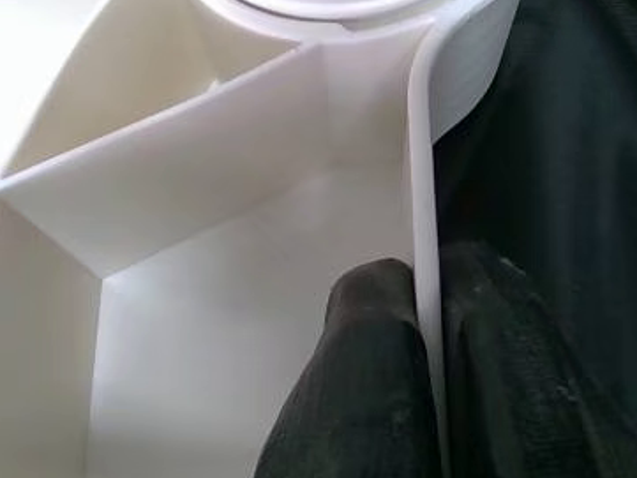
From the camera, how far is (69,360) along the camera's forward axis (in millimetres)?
138

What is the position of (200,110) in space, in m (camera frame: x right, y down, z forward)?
(-0.020, -0.022, 0.121)

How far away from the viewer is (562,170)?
139mm

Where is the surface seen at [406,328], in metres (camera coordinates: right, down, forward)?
(0.009, 0.009, 0.071)

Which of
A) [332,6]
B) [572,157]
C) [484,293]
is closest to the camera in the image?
[484,293]

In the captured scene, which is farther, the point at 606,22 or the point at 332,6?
the point at 606,22

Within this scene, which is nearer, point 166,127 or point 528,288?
point 528,288

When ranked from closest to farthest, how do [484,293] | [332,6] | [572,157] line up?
[484,293], [332,6], [572,157]

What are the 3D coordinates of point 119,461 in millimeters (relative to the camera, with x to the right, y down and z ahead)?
(-37, 41, 135)

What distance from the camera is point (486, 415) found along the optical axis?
0.203 feet

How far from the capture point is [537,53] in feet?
0.486

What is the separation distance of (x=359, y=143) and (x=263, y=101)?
0.026 meters

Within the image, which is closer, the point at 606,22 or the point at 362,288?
the point at 362,288

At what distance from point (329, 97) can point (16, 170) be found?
0.186 feet

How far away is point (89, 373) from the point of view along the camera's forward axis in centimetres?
14.2

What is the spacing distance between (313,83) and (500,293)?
55 millimetres

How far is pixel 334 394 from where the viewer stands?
0.209ft

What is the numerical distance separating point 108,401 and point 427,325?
0.281 feet

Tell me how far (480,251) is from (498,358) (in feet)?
0.074

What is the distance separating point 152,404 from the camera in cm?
13.9

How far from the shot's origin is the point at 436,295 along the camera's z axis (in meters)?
0.077

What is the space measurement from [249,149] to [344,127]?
0.018 m

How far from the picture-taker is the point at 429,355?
74 millimetres
